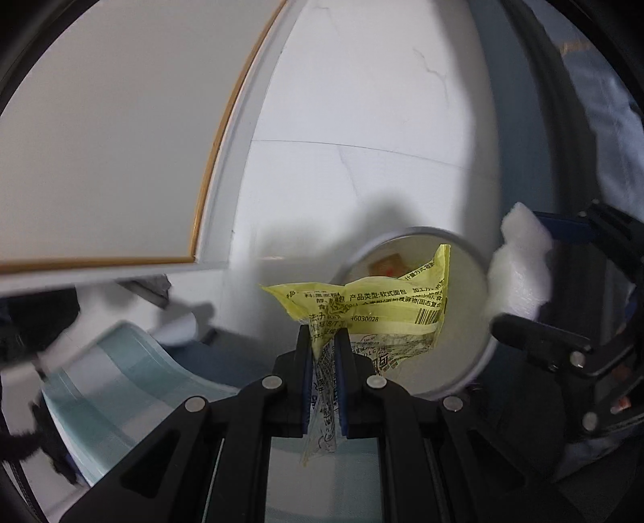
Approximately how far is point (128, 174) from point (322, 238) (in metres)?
0.350

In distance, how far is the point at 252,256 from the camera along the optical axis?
487 mm

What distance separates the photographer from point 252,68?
1.260ft

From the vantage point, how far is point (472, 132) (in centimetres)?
39.2

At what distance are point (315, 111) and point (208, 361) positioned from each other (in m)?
0.531

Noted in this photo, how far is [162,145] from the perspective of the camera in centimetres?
28.5

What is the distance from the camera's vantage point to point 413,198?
426 millimetres

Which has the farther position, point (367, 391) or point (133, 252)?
point (133, 252)

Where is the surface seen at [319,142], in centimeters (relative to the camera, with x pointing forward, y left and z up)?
(45.1, 0.4, 26.5)

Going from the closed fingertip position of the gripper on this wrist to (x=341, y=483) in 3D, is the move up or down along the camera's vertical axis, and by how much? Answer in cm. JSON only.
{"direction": "down", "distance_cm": 15.7}

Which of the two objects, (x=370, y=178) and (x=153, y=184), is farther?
(x=370, y=178)

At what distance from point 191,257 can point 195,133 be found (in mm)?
224

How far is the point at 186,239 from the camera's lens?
1.284ft

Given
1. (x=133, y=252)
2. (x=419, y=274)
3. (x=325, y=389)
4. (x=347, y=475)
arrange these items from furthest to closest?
(x=133, y=252) > (x=347, y=475) > (x=419, y=274) > (x=325, y=389)

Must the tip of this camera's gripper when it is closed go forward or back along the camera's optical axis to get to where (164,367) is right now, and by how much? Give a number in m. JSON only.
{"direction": "forward", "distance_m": 0.166}

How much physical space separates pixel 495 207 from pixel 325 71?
48.6 cm

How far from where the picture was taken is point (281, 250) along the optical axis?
0.475 meters

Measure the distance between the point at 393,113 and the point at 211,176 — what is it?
0.384 metres

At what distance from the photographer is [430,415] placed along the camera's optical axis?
6.2cm

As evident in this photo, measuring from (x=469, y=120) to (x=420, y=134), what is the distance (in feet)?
0.440

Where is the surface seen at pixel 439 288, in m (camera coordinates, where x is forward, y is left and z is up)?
(0.134, -0.069, -0.009)

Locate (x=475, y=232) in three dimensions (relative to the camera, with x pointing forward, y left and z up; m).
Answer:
(0.411, -0.301, 0.080)

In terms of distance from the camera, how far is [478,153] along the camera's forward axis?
396 millimetres

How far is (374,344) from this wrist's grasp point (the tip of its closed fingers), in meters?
0.034

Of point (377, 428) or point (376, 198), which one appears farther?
point (376, 198)

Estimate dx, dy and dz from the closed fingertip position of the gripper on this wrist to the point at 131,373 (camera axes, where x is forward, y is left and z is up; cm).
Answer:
(12.1, 26.6, -10.4)

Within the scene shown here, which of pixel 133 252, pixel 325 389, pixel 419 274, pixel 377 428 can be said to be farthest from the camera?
pixel 133 252
